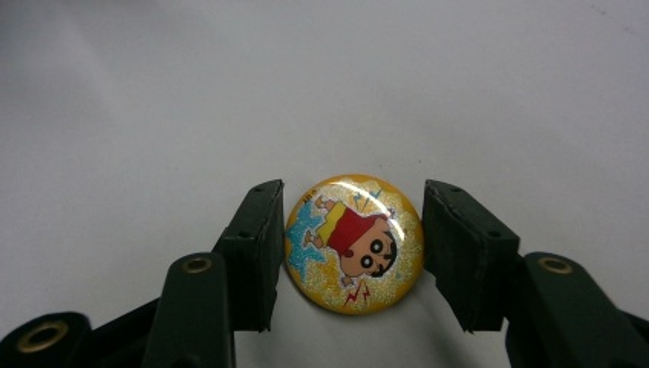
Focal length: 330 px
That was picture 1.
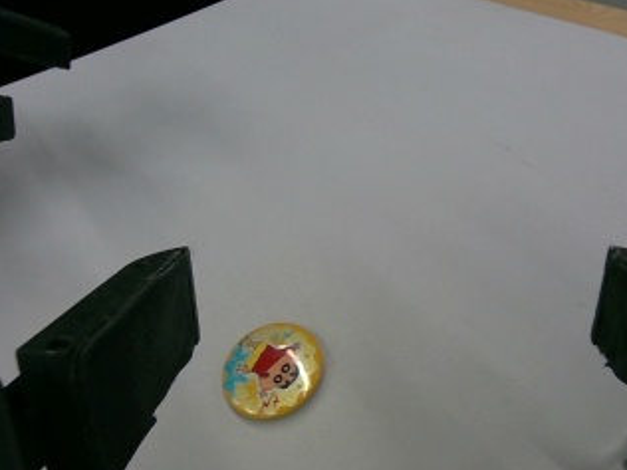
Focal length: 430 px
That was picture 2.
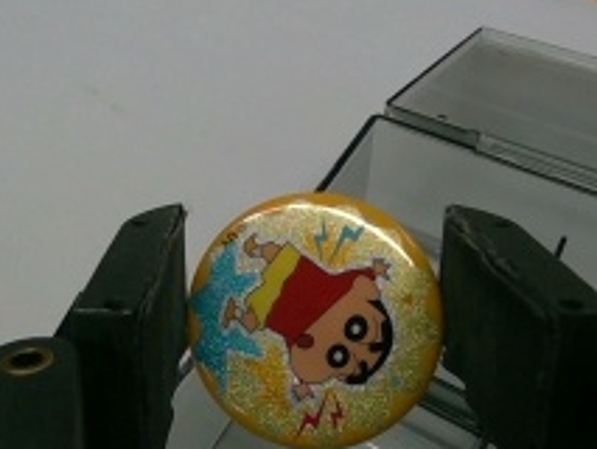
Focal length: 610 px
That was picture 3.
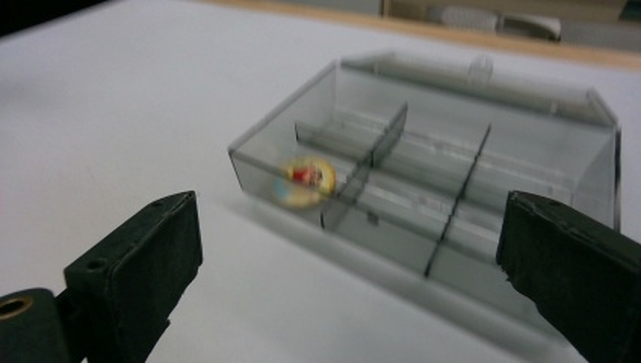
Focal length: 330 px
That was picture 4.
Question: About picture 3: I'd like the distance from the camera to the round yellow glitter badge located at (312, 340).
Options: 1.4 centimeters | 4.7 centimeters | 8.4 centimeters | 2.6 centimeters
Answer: 8.4 centimeters

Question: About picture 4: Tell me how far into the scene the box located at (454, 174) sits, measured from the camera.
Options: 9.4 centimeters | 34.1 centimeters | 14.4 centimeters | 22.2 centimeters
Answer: 22.2 centimeters

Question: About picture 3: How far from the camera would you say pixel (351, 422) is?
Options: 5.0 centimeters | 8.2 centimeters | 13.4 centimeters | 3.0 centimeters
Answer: 8.2 centimeters

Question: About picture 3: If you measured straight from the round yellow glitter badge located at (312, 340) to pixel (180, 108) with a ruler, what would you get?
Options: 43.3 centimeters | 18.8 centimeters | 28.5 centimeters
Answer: 18.8 centimeters

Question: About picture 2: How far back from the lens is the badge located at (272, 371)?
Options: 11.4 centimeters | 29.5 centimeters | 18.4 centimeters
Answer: 18.4 centimeters

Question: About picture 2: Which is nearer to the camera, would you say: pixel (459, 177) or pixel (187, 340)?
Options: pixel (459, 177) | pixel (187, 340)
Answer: pixel (187, 340)

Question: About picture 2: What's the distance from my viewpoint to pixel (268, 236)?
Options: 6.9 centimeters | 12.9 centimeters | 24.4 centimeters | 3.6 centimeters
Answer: 24.4 centimeters

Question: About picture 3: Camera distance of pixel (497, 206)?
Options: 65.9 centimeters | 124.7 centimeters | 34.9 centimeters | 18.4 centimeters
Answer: 18.4 centimeters

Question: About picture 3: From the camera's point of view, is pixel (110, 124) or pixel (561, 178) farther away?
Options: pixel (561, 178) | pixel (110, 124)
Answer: pixel (110, 124)

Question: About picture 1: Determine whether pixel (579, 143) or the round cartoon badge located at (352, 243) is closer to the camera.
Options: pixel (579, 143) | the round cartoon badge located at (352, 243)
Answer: the round cartoon badge located at (352, 243)

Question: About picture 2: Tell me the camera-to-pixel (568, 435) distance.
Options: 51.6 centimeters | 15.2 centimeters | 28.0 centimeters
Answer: 15.2 centimeters

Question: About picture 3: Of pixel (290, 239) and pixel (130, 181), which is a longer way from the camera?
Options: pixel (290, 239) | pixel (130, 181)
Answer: pixel (130, 181)

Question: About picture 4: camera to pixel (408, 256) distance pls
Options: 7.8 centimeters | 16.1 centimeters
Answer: 16.1 centimeters

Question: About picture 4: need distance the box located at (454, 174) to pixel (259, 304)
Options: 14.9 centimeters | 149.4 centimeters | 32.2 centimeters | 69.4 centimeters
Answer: 14.9 centimeters

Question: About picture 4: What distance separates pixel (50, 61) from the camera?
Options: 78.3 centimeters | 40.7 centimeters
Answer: 40.7 centimeters

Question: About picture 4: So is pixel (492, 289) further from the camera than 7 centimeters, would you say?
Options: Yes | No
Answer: Yes

